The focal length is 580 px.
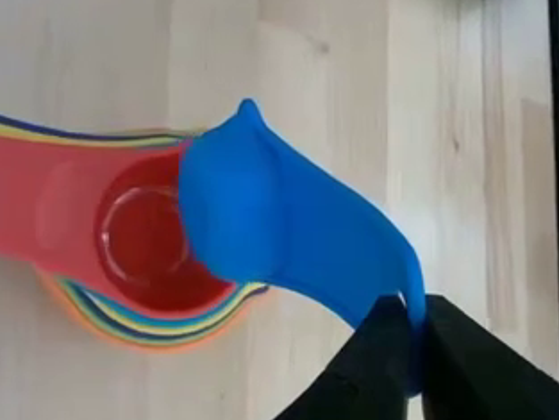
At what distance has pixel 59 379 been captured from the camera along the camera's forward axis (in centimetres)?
25.2

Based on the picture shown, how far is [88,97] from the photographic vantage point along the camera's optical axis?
272 millimetres

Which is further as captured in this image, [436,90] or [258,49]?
[436,90]

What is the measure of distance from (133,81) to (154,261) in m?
0.10

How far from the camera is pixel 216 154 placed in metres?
0.17

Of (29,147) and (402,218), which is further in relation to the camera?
(402,218)

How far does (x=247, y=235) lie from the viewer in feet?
0.55

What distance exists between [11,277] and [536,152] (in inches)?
14.92

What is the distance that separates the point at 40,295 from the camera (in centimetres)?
25.3

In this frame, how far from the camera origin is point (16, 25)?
261mm

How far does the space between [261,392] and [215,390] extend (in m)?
0.03

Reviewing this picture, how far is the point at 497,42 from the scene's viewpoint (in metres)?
0.43

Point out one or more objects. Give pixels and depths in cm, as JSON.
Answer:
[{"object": "red measuring cup", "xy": [49, 208], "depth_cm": 19.5}]

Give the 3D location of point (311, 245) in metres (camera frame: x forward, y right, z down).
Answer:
(0.150, 0.009, 0.009)

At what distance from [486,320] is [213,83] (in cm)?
24.5

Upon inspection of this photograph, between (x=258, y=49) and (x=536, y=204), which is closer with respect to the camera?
(x=258, y=49)

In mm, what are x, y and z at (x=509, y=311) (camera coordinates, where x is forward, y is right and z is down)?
(406, 169, 75)

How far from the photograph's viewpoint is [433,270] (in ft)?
1.22
